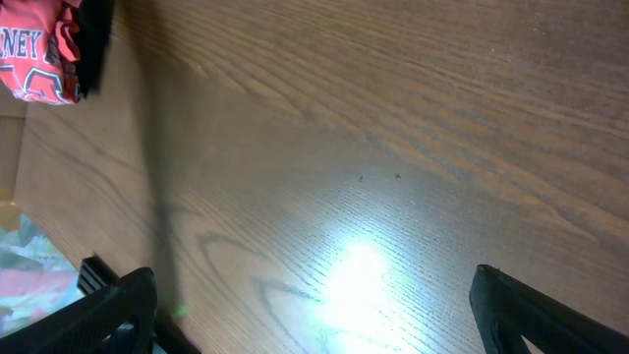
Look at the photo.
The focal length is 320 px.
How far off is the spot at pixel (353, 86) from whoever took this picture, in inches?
13.3 inches

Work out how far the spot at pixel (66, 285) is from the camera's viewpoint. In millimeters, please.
943 millimeters

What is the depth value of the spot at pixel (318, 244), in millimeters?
366 millimeters

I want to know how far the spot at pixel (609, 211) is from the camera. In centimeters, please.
24.4 centimeters

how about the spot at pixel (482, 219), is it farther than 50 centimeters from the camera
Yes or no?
no

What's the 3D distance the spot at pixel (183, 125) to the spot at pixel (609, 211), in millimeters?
483 millimeters

